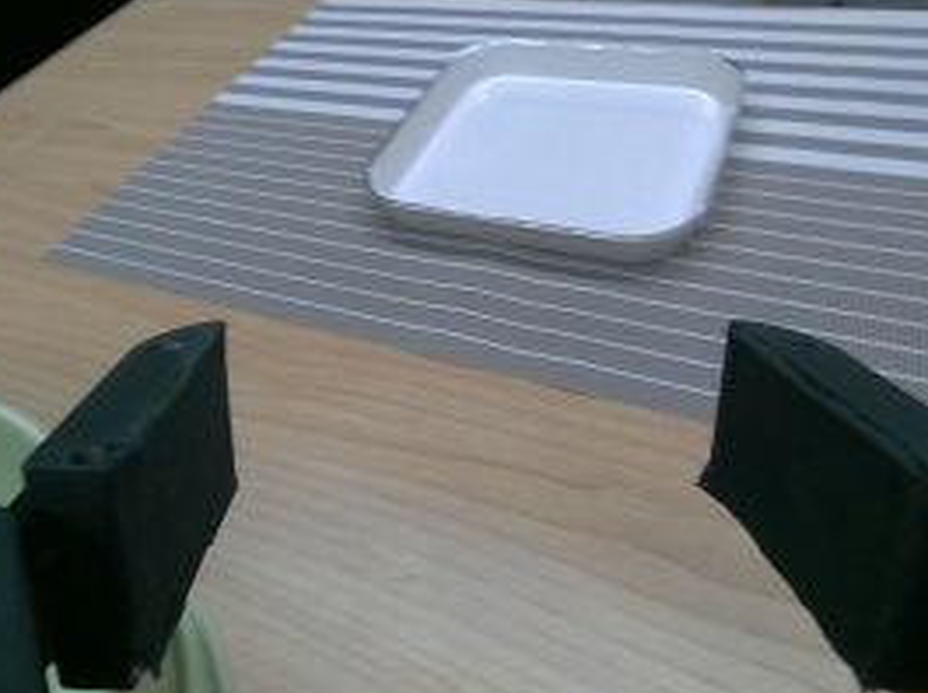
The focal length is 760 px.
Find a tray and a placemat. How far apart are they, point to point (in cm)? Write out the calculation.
Tray: at (555, 152), depth: about 36.6 cm
Placemat: at (926, 229), depth: about 29.4 cm
Difference across the image: about 13.9 cm
Depth difference = 36.6 - 29.4 = 7.2 cm
Total distance = sqrt(difference across the image^2 + depth difference^2) = sqrt(13.9^2 + 7.2^2) = 15.7 cm
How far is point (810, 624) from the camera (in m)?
0.202
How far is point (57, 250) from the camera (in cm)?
38.3
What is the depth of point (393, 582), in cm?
23.0
